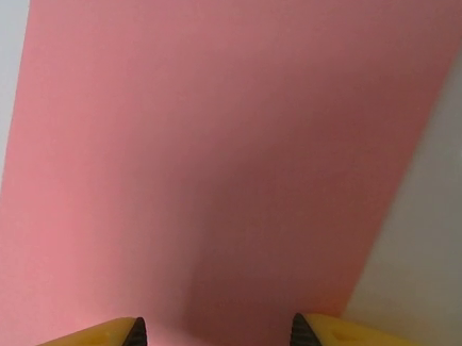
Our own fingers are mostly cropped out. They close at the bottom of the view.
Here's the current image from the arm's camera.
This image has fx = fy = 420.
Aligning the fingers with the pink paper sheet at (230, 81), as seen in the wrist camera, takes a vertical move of 2.0 inches up.
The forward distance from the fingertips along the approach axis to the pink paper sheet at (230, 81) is 0.9 inches.
